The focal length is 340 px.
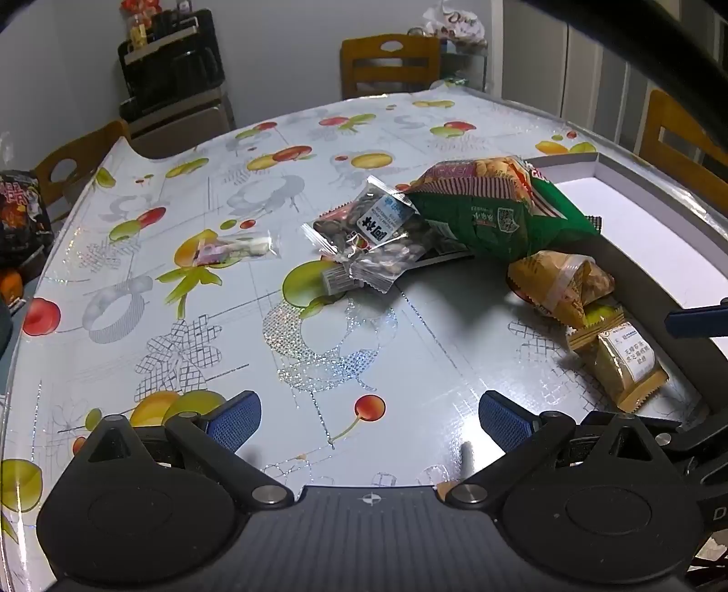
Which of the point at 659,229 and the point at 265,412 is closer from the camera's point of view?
the point at 265,412

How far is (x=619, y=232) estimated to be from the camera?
0.920ft

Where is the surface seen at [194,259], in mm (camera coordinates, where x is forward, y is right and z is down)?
(310, -180, -53)

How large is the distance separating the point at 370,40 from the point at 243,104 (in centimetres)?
61.5

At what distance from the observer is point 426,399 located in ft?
0.634

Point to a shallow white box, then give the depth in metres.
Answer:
(637,218), 0.297 metres

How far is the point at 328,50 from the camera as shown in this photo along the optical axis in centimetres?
115.3

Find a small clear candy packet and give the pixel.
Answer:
[237,248]

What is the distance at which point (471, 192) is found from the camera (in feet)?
0.646

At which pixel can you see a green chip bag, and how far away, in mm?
(492, 210), 191 mm

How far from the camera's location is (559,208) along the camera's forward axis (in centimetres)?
20.9

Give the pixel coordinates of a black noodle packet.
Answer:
(17, 213)

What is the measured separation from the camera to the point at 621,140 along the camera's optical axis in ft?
6.880

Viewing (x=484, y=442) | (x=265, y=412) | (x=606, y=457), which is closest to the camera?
(x=606, y=457)

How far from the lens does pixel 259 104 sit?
4.051 feet

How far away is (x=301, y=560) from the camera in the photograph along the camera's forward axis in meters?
0.042

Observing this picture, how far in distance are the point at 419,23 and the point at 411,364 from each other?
1657mm

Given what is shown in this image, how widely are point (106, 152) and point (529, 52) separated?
2.802 m

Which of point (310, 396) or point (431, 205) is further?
point (431, 205)

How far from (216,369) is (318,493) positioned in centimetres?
18.6

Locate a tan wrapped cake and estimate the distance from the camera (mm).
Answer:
(619,359), 162 mm

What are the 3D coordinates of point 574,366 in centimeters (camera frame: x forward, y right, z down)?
(19.3, 13.3, 3.6)
